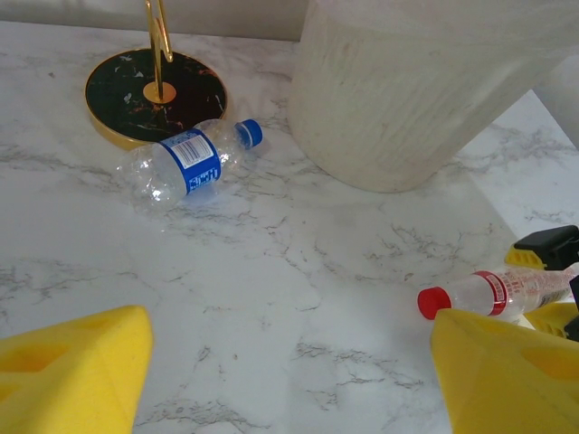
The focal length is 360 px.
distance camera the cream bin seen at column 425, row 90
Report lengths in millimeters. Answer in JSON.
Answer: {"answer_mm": 297}
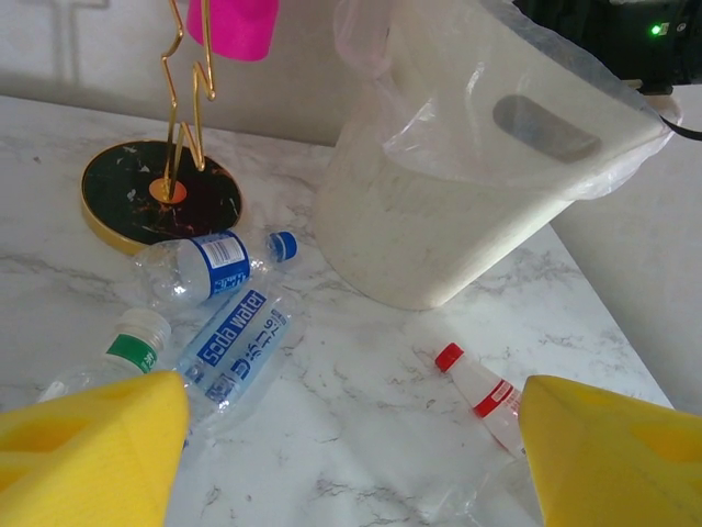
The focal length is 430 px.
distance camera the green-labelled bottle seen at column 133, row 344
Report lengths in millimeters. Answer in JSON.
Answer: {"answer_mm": 309}
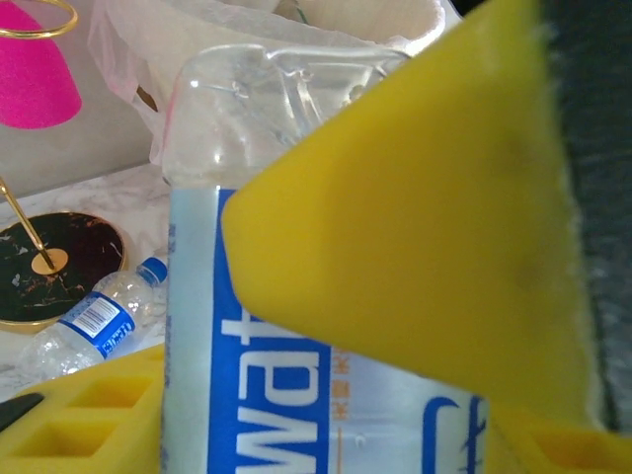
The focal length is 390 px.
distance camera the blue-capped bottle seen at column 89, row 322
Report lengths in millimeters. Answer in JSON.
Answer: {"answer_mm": 354}
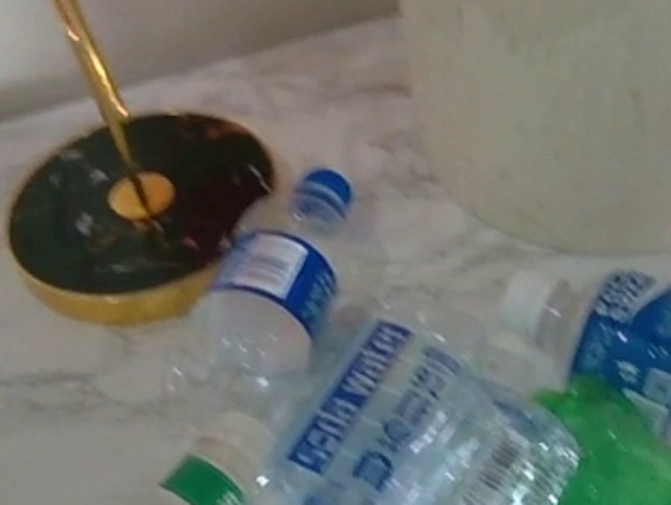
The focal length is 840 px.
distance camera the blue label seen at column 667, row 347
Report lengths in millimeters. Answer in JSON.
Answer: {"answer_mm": 324}
